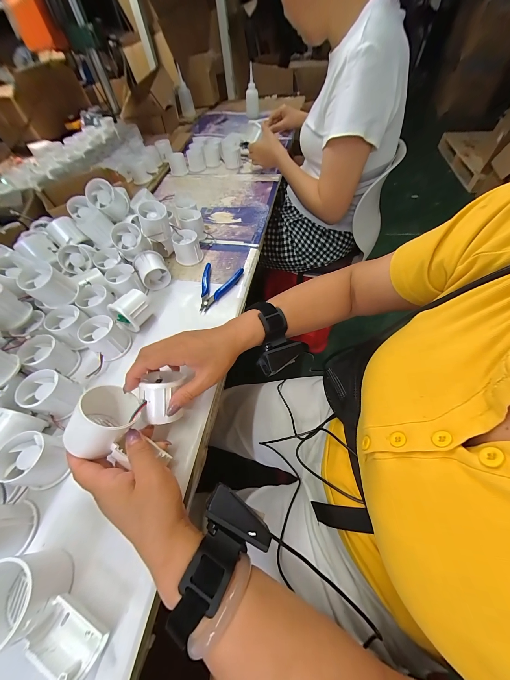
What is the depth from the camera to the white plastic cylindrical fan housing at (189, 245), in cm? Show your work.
Edge pixels: (186, 229), (186, 266)
Actual size across the line of sight ~ 7.8 cm
Apparent size = 266 - 229 = 37 px
Focal length ~ 230 px
Distance = focal length * actual size / apparent size = 230 * 7.8 / 37 = 48.5 cm
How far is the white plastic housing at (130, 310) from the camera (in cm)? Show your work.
Edge pixels: (116, 300), (139, 330)
Actual size across the line of sight ~ 6.4 cm
Apparent size = sqrt((139 - 116)**2 + (330 - 300)**2) = 38 px
Distance = focal length * actual size / apparent size = 230 * 6.4 / 38 = 38.7 cm
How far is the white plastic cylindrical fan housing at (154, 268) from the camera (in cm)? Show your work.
Edge pixels: (142, 252), (162, 288)
Actual size across the line of sight ~ 7.9 cm
Apparent size = sqrt((162 - 142)**2 + (288 - 252)**2) = 41 px
Distance = focal length * actual size / apparent size = 230 * 7.9 / 41 = 44.3 cm
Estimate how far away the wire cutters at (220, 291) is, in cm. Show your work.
Edge pixels: (200, 308), (243, 269)
Actual size across the line of sight ~ 11.4 cm
Apparent size = sqrt((243 - 200)**2 + (308 - 269)**2) = 58 px
Distance = focal length * actual size / apparent size = 230 * 11.4 / 58 = 45.2 cm
